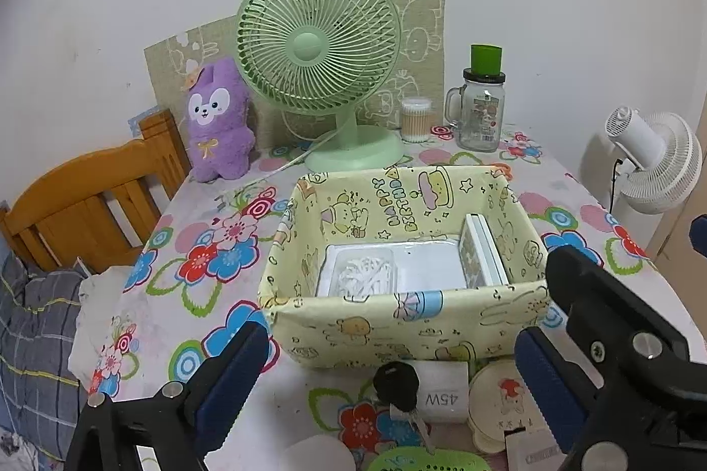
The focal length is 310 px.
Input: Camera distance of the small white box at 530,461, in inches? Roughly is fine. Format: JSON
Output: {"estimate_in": 6}
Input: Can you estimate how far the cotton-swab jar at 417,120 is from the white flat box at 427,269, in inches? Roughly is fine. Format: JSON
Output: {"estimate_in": 13}
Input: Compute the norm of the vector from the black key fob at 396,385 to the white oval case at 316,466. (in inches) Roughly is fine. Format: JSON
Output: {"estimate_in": 3}
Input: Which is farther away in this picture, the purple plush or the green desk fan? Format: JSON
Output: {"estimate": "purple plush"}
